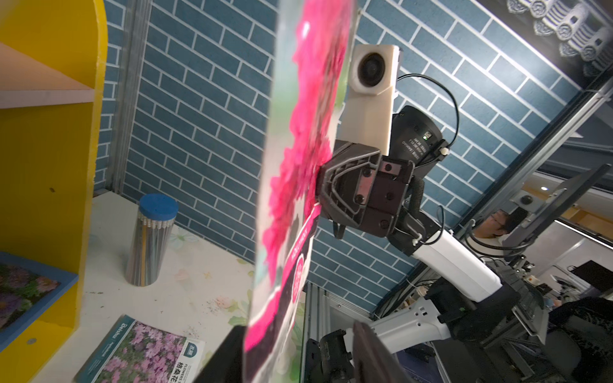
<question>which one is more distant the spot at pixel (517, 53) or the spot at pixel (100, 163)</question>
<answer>The spot at pixel (100, 163).</answer>
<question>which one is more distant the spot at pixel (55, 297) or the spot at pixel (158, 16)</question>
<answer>The spot at pixel (158, 16).</answer>
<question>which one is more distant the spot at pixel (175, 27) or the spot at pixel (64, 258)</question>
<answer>The spot at pixel (175, 27).</answer>
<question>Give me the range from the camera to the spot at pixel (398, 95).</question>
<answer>Estimated at 54.2 cm.</answer>
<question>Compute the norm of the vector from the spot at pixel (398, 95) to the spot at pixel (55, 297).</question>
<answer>That's roughly 73.2 cm.</answer>
